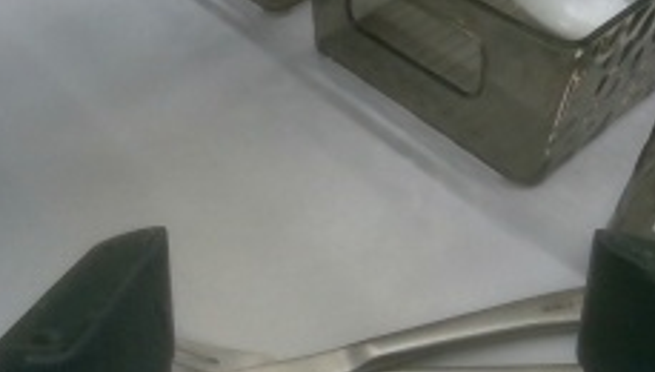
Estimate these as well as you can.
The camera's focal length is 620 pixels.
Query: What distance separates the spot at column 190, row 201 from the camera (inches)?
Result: 11.1 inches.
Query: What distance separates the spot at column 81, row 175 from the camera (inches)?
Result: 11.6 inches.
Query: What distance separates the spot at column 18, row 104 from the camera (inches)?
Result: 13.1 inches.
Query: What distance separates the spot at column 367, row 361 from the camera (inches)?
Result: 8.4 inches.
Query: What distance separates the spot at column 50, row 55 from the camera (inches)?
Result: 14.2 inches.
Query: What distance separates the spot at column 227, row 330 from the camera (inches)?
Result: 9.3 inches.
